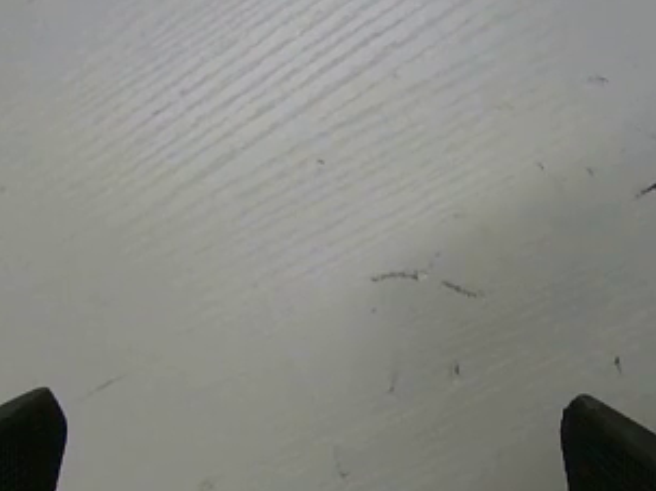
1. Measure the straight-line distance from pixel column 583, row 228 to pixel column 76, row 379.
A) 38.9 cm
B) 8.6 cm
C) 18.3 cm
C) 18.3 cm
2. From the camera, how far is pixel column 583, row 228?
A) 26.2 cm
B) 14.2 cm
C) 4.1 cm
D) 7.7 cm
A) 26.2 cm
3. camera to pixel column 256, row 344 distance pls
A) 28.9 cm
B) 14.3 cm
A) 28.9 cm
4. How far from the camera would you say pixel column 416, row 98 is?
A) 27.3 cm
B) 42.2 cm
A) 27.3 cm
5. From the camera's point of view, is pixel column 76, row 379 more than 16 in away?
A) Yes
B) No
B) No
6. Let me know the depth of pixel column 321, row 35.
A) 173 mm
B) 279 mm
B) 279 mm
